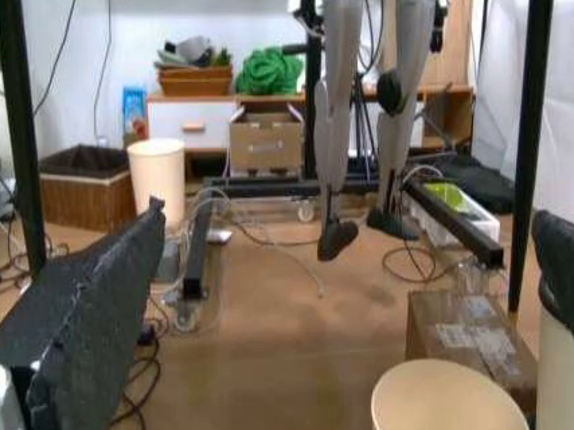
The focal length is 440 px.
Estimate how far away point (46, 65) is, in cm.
241.7
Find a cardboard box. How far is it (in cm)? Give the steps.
Position in the image: (266, 139)
Opposite edges: (230, 140), (301, 140)
Span in the image = 301 - 230 = 71 px
Real span: about 34.8 cm
Distance from the camera = focal length * real span / span in the image = 440 * 34.8 / 71 = 215.7 cm
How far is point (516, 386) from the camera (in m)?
0.77
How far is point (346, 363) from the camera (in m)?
1.19
